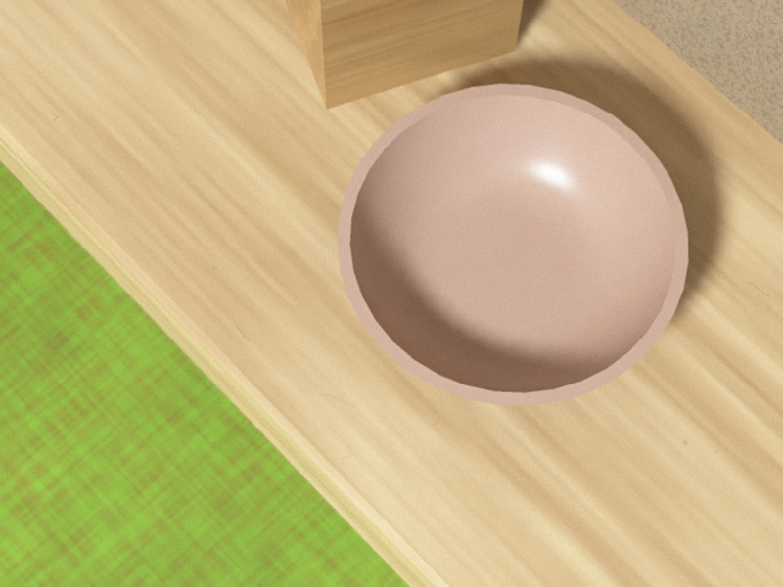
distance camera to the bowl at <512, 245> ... 16.0 inches
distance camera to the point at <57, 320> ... 43.4 inches
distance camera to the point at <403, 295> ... 15.7 inches
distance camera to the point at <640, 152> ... 15.5 inches
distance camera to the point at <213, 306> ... 15.9 inches
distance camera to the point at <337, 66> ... 16.0 inches
